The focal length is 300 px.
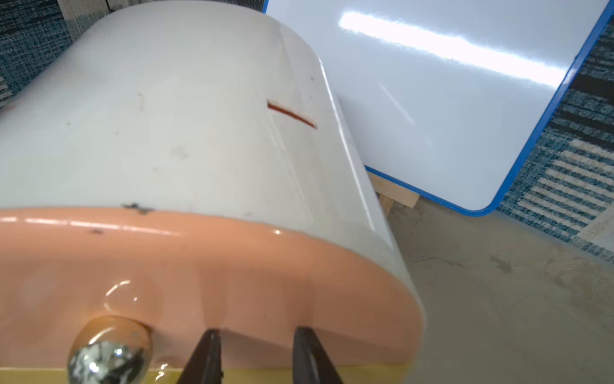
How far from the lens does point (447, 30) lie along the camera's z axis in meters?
0.29

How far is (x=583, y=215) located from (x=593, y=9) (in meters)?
0.26

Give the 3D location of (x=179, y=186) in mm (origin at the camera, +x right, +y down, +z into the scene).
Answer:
(-36, -2, 77)

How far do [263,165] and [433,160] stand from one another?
10.49 inches

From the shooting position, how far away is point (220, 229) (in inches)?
2.97

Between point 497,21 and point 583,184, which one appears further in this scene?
point 583,184

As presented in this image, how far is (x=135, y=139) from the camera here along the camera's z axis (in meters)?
0.08

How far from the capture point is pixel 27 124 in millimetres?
81

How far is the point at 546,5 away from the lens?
26.9 centimetres

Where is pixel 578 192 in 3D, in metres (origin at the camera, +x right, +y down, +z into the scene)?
(0.323, -0.001, 0.423)

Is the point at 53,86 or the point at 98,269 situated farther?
the point at 53,86

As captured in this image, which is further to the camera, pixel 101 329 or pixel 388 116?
pixel 388 116

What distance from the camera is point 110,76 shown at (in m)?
0.10

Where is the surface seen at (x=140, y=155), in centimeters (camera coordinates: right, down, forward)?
(-4.9, -1.0, 8.0)

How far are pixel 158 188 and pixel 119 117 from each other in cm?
3.4

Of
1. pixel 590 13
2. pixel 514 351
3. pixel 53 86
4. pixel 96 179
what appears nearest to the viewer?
pixel 96 179

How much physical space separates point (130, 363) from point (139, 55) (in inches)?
4.36

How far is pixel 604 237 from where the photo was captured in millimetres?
439

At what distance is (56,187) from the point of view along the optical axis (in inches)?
2.62

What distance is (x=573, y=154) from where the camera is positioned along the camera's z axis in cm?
40.4

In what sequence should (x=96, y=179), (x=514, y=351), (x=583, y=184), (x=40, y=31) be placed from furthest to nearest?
(x=40, y=31) → (x=583, y=184) → (x=514, y=351) → (x=96, y=179)

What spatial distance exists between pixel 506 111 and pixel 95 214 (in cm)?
32.9
